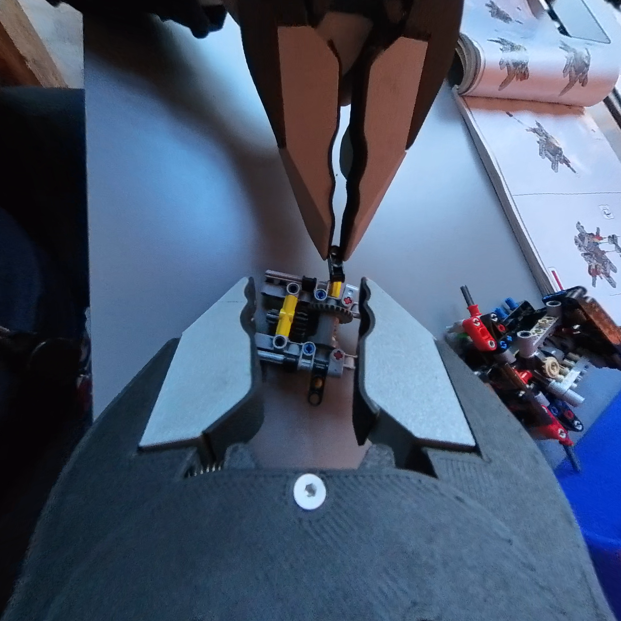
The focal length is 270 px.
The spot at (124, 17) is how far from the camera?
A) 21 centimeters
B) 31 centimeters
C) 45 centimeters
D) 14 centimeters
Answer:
A)
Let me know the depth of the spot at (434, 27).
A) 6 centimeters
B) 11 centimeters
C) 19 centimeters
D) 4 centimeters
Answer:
B)
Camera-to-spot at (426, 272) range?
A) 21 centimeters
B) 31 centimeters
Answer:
A)
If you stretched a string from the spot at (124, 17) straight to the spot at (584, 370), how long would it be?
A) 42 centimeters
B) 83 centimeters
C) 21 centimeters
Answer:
A)
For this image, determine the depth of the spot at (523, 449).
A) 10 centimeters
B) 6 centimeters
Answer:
B)
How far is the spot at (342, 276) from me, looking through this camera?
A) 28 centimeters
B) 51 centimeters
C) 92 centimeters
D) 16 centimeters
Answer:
D)
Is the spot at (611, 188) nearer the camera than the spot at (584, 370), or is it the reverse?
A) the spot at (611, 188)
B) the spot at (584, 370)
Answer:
B)
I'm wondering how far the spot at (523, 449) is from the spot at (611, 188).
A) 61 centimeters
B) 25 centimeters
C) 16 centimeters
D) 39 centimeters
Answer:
D)
